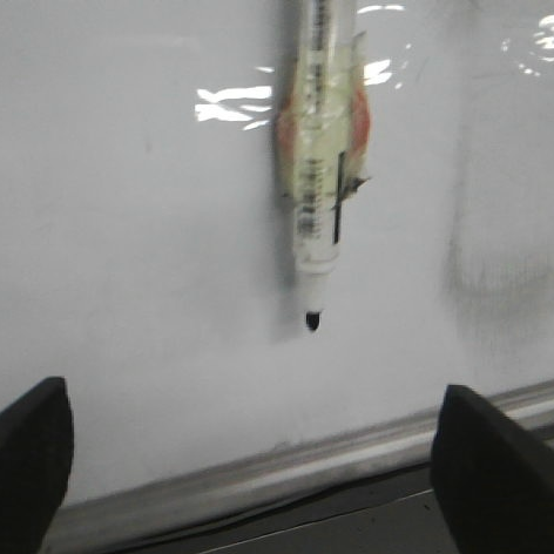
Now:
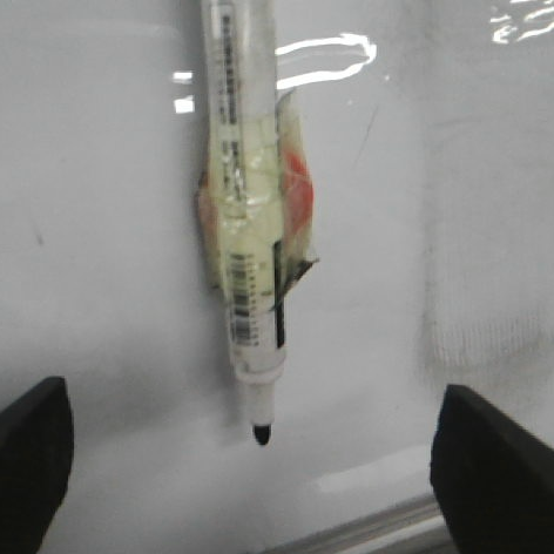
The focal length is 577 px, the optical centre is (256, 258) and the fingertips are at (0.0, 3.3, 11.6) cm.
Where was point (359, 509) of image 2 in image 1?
[384, 413]
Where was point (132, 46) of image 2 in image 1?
out of view
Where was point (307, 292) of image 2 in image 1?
[356, 214]
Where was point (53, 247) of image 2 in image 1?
[158, 154]
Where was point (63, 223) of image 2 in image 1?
[168, 135]
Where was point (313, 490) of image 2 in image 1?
[348, 390]
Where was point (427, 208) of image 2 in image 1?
[461, 148]
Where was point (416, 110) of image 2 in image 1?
[458, 63]
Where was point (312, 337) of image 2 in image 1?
[359, 251]
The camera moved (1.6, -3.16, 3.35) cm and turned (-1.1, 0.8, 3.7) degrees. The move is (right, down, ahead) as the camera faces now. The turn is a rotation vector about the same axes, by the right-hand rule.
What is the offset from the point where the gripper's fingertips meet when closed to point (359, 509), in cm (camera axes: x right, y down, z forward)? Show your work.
Match in image 1: (384, 413)
Lens distortion: small
Corrected for the turn = (384, 413) rotated by (1.1, -0.8, -3.7) degrees = (384, 392)
Disparity in y = 392 - 509 = -117 px
Pixels from centre = 392 - 258 = 134 px
Depth = (focal length * move down - pixels from centre * move ahead) / disparity = (577 * (-3.16) - 134 * 3.35) / (-117) = (-1823.32 - 448.9) / (-117) = -2272.22 / (-117) = 19.4 cm
Right of the camera = (x - centre x) * depth / focal length = (359 - 256) * 19.4 / 577 = 3.5 cm
Down from the camera = (y - centre y) * depth / focal length = (509 - 258) * 19.4 / 577 = 8.4 cm
From the fingertips = (right, down, depth) - fingertips = (3.5, 8.4, 19.4) - (0.0, 3.3, 11.6) = (3.5, 5.1, 7.8) cm
Between the fingers? no
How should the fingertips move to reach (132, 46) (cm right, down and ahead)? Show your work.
Match in image 1: out of view, so can't triangulate
Estimated depth: about 13.7 cm
Right of the camera = (x - centre x) * depth / focal length = (132 - 256) * 13.7 / 577 = -2.9 cm
Down from the camera = (y - centre y) * depth / focal length = (46 - 258) * 13.7 / 577 = -5.0 cm
From the fingertips = (right, down, depth) - fingertips = (-2.9, -5.0, 13.7) - (0.0, 3.3, 11.6) = (-2.9, -8.3, 2.1) cm
Between the fingers? no
